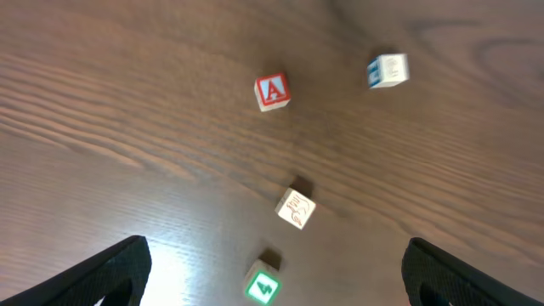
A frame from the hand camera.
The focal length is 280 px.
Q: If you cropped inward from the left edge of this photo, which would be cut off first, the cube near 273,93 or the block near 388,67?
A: The cube
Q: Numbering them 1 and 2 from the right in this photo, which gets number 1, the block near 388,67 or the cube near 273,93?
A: The block
